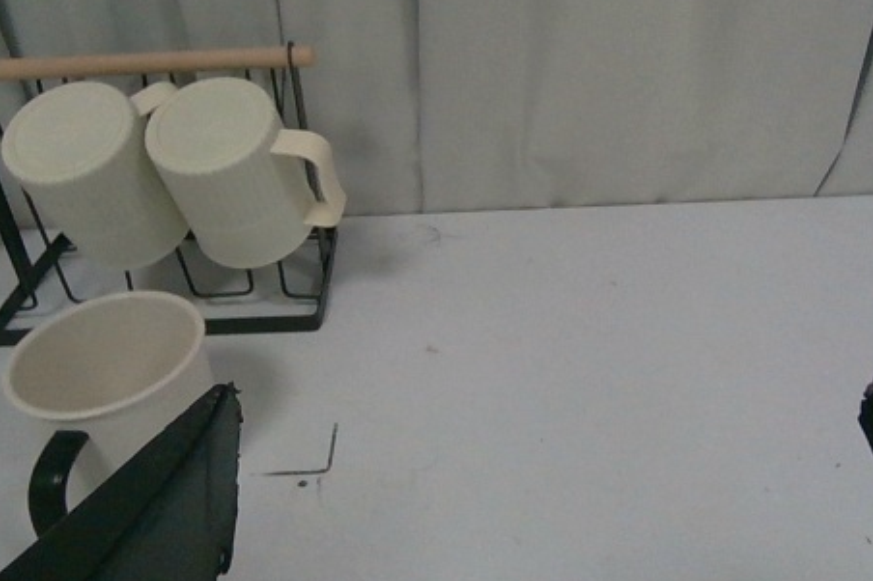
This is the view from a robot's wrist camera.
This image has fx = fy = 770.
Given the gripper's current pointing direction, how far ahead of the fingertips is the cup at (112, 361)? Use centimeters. 25.2 centimeters.
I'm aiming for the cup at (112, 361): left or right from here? Left.
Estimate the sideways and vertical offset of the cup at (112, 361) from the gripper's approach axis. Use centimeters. Left 20.1 centimeters and down 21.4 centimeters.
